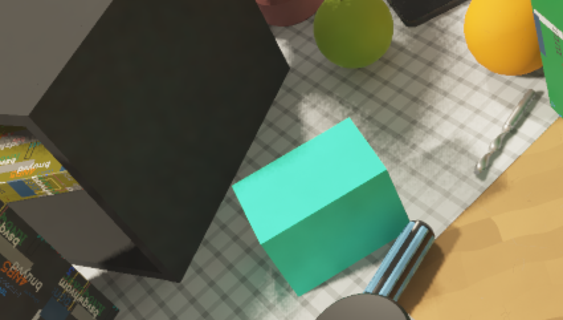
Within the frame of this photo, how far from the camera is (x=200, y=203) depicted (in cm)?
64.5

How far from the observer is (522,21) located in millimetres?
580

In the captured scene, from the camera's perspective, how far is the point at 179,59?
611 mm

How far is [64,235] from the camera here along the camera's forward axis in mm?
700

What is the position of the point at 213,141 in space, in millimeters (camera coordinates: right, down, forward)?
(-54, -15, 655)

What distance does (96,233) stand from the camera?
0.687m

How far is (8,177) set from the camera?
2.417 ft

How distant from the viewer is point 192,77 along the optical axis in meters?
0.626

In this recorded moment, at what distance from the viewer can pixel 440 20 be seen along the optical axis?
0.712m

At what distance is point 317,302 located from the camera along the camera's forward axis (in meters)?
0.569
